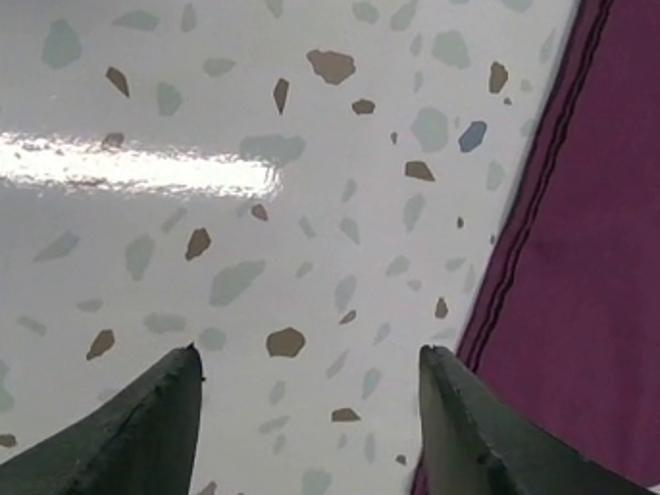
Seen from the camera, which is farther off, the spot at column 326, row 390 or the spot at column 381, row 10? the spot at column 326, row 390
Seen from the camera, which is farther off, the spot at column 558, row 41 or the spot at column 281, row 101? the spot at column 558, row 41
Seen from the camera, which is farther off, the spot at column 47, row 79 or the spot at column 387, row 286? the spot at column 387, row 286
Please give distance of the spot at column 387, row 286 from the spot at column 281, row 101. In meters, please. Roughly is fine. roughly 0.10 m
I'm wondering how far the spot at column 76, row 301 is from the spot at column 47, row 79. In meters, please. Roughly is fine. roughly 0.08 m
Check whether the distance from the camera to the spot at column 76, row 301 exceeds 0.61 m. no
